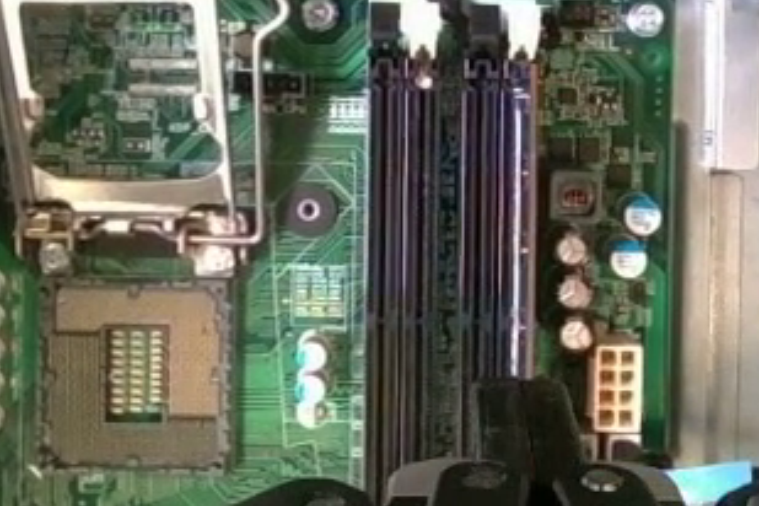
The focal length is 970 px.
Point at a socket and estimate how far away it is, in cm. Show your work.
Location: (131, 369)
Edge pixels: (42, 377), (224, 377)
Apparent size = 224 − 42 = 182 px
Physical size ≈ 4.0 cm
Depth = focal length × physical size / apparent size = 970 × 4.0 / 182 = 21.3 cm
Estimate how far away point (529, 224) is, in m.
0.182
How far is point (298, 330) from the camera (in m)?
0.215
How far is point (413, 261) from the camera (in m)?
0.209
